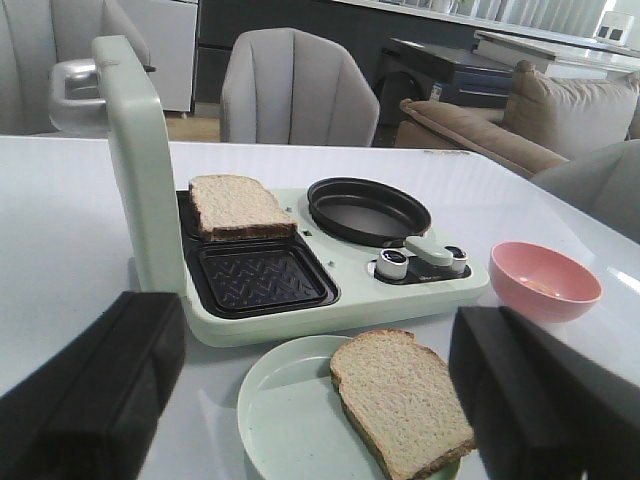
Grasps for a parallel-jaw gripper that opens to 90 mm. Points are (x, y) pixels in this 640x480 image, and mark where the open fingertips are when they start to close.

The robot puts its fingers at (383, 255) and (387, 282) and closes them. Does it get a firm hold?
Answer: Yes

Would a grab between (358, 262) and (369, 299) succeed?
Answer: No

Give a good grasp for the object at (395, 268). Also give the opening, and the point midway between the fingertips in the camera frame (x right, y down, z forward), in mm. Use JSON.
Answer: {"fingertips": [[373, 254], [401, 286]], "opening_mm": 60, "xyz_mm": [72, 57, 531]}

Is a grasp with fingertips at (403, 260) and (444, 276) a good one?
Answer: No

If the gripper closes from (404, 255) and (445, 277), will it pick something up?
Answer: No

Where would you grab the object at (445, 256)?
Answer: [[405, 268], [441, 267]]

